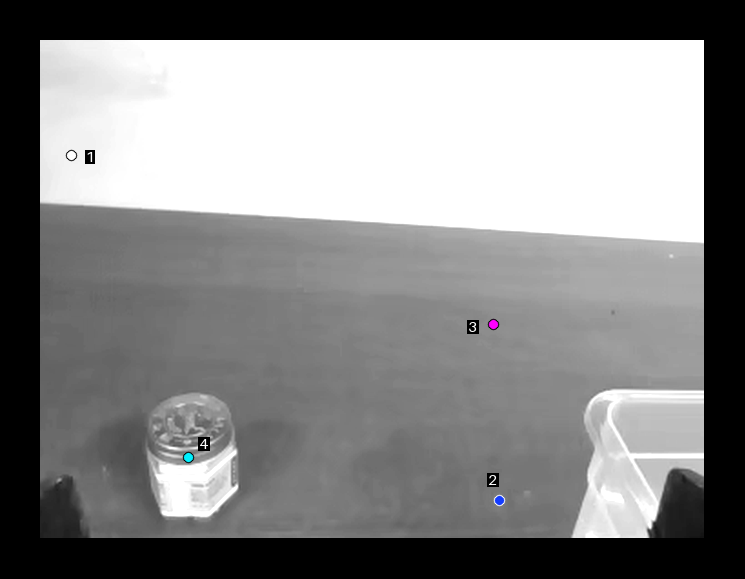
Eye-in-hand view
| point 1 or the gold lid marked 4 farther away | point 1 |
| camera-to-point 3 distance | 47.8 cm |
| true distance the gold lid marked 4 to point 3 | 28.3 cm |
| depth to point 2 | 31.8 cm |
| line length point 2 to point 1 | 51.9 cm |
